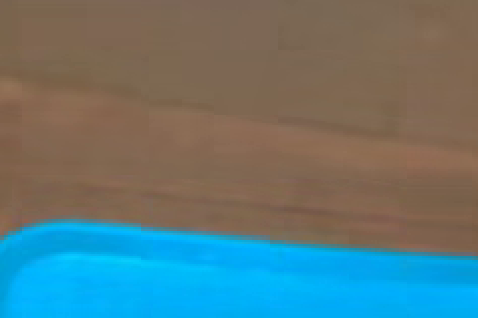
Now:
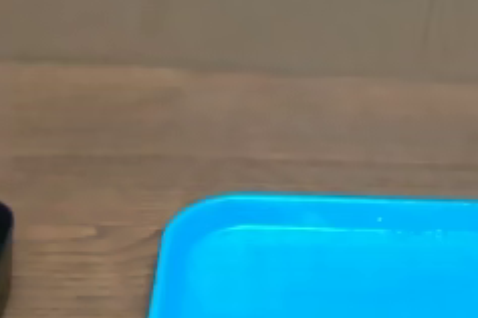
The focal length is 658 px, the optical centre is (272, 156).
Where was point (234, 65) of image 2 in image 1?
[81, 84]
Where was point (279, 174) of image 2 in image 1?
[113, 202]
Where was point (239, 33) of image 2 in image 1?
[88, 53]
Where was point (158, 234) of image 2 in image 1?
out of view
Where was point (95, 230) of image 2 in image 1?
out of view
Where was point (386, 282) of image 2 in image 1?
out of view
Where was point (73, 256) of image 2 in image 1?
out of view
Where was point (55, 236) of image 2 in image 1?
out of view
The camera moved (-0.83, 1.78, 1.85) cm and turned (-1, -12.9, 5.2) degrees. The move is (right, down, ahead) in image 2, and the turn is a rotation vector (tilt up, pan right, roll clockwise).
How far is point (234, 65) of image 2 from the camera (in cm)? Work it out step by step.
In image 1: (81, 84)
Lens distortion: small
Corrected for the turn = (81, 84) rotated by (1, 12.9, -5.2) degrees = (228, 86)
Shift in y = 86 - 65 = 21 px
Pixels from centre = 86 - 156 = -70 px
Depth = (focal length * move down - pixels from centre * move ahead) / shift = (658 * 1.78 - (-70) * 1.85) / 21 = (1171.24 - (-129.5)) / 21 = 1300.74 / 21 = 61.9 cm
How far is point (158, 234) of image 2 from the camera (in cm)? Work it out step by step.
In image 1: out of view, so can't triangulate
Estimated depth: about 39.6 cm
